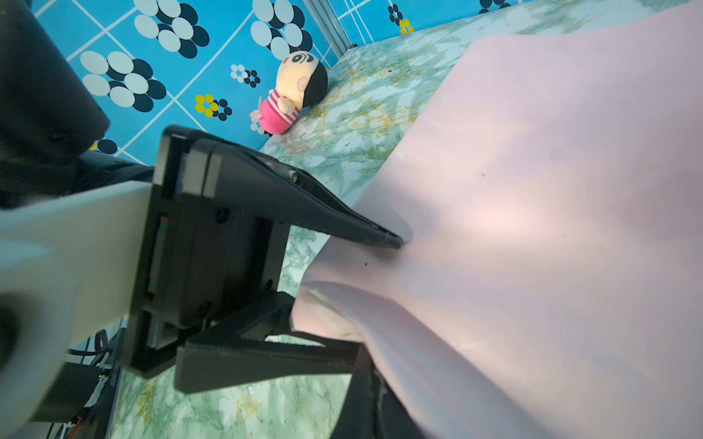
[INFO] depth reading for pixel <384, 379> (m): 0.072
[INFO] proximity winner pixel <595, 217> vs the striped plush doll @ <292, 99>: pixel <595, 217>
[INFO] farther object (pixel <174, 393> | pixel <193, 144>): pixel <174, 393>
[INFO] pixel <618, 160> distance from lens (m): 0.082
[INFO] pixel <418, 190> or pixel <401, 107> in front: pixel <418, 190>
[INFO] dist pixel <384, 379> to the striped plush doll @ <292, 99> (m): 0.525
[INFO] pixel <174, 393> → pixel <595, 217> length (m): 0.397
